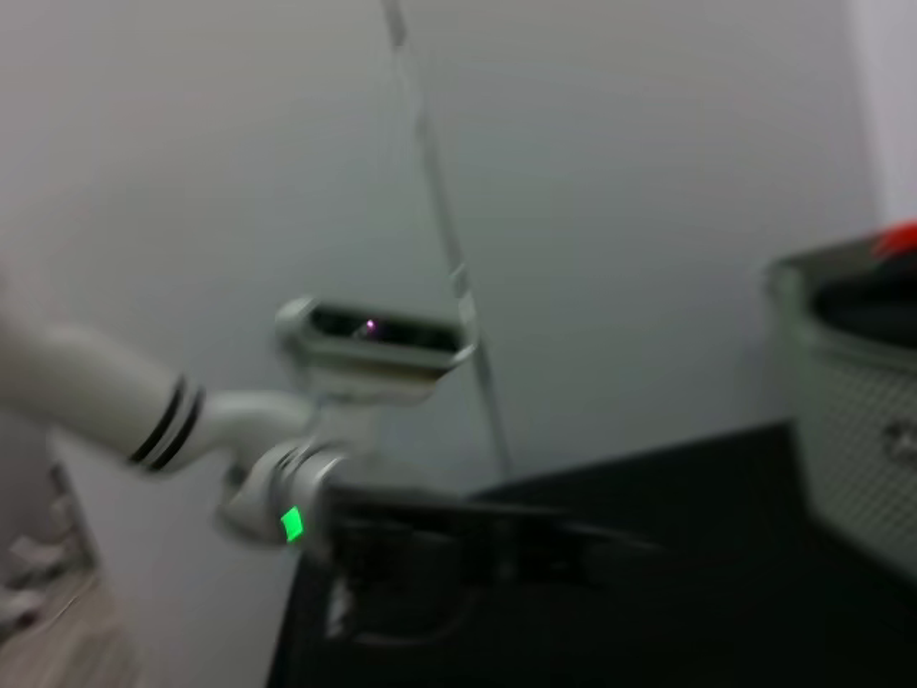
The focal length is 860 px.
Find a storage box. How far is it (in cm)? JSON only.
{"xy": [861, 387], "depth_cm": 50.8}
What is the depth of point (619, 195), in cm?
74.9
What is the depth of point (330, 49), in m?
0.697
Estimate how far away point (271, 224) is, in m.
0.717
